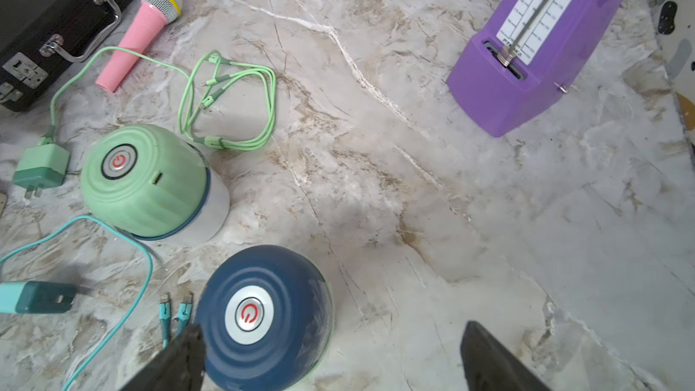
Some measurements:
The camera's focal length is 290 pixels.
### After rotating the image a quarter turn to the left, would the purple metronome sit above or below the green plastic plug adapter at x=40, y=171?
Above.

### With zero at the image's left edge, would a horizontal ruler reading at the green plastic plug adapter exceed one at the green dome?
No.

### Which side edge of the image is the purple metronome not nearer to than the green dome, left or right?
Left.

